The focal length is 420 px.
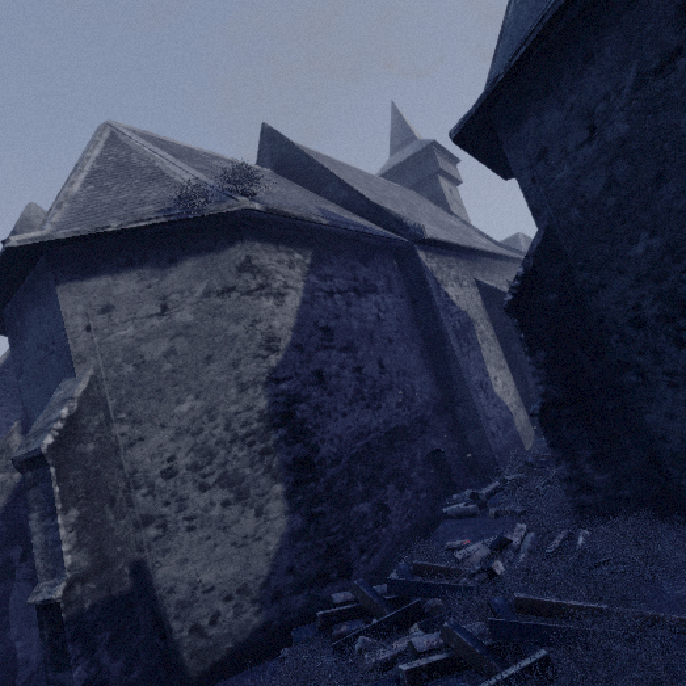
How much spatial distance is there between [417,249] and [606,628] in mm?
9526

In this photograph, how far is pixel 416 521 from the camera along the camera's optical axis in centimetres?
901

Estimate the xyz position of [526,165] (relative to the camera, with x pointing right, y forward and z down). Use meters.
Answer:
(3.03, 7.14, -2.97)

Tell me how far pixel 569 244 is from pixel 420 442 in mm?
5468

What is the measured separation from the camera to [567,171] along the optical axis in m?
6.45

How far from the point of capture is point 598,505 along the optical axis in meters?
6.87

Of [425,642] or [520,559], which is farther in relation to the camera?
[520,559]

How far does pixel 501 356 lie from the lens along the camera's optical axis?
14.8 meters

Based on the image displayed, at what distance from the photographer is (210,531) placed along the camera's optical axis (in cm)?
663

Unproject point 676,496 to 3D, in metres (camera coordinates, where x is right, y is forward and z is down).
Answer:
(4.80, 6.46, 2.21)

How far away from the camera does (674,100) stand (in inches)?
192

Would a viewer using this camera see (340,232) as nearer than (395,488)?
No

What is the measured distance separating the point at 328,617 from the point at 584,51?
336 inches

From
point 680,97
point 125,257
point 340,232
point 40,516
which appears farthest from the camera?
point 340,232

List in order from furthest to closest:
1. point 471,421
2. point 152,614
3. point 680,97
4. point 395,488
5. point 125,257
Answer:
point 471,421, point 395,488, point 125,257, point 152,614, point 680,97

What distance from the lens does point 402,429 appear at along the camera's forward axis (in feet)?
31.8

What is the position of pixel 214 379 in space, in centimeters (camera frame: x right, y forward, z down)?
(-221, 704, 61)

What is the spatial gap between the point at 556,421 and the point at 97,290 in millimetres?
7943

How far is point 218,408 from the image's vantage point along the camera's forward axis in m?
6.97

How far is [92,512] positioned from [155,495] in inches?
35.6

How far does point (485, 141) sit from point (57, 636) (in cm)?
1051

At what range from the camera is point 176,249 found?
730 centimetres

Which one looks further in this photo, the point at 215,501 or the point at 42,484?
the point at 215,501
